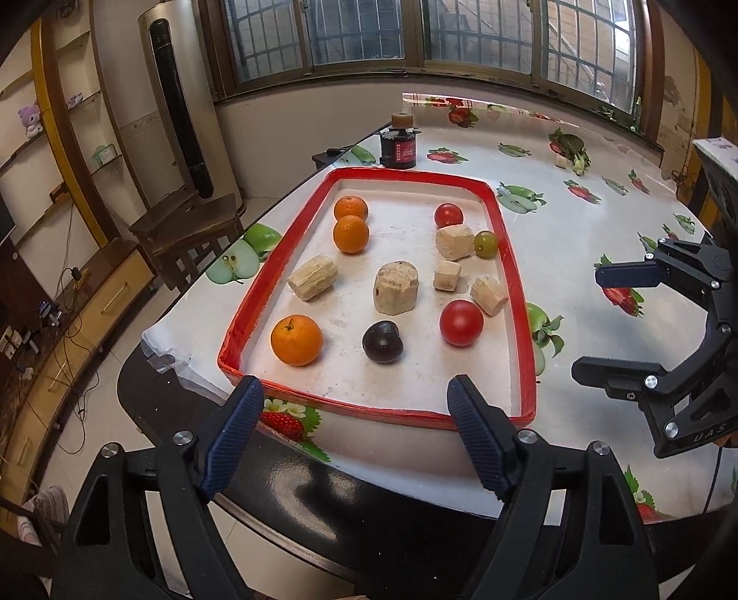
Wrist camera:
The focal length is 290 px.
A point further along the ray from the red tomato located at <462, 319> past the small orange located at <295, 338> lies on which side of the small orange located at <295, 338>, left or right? Left
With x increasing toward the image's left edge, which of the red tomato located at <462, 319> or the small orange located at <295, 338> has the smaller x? The red tomato
